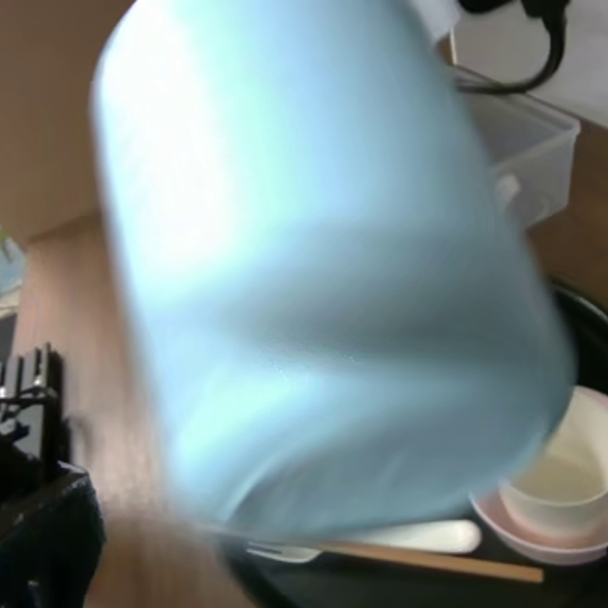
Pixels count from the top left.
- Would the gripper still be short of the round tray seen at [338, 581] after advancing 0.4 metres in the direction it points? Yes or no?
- no
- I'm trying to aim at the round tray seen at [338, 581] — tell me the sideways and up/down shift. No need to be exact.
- left 0.01 metres, then down 0.25 metres
